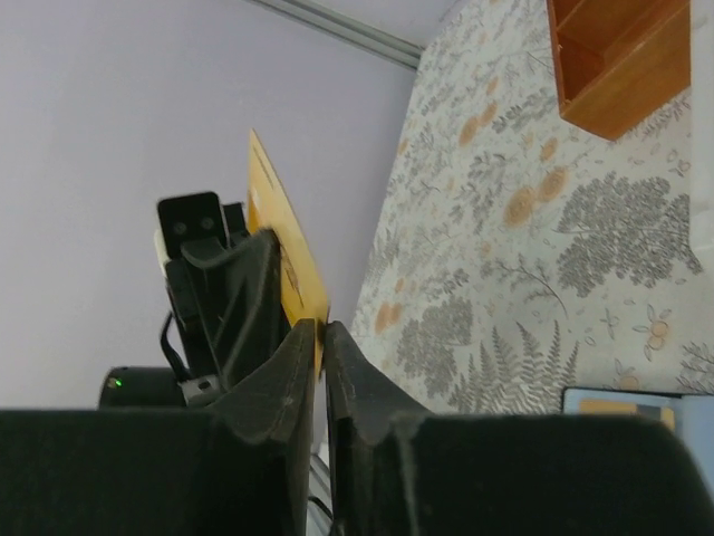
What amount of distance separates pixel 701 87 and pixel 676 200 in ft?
0.342

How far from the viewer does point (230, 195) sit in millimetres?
775

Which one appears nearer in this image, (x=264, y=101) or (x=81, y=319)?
(x=81, y=319)

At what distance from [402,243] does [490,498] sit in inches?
25.64

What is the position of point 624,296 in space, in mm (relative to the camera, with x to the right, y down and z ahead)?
(165, 18, 310)

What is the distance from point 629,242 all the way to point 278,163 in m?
0.598

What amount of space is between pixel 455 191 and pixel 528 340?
0.787 ft

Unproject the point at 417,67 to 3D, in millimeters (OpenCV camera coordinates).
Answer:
(109, -366, 893)

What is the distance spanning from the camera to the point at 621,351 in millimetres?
299

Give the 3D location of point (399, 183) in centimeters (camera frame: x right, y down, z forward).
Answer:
(6.5, -13.2, 76.5)

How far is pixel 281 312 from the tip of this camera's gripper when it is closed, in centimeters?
5.3

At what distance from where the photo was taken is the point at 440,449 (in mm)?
36

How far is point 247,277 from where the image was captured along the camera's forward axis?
0.683 ft

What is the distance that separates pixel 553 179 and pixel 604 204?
6.7 centimetres

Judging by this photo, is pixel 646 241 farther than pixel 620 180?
No

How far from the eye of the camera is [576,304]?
1.131ft

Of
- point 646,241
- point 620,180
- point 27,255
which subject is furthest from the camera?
point 27,255

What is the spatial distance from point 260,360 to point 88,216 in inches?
24.82

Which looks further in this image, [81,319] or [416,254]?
[81,319]

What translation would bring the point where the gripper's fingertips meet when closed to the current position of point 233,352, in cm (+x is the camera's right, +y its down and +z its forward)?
(-4.4, 1.8, 6.4)

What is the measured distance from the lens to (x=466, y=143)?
1.916ft

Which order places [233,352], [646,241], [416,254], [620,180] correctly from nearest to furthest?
[233,352] → [646,241] → [620,180] → [416,254]

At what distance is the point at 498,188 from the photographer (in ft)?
1.594

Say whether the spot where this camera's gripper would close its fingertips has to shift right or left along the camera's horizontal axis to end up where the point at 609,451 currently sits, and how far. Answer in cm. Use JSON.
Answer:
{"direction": "right", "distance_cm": 2.9}

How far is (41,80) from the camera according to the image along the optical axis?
698 mm

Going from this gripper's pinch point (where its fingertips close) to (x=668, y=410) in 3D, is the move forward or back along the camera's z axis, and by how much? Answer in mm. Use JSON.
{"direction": "forward", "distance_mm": 104}

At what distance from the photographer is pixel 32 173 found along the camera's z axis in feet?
2.245
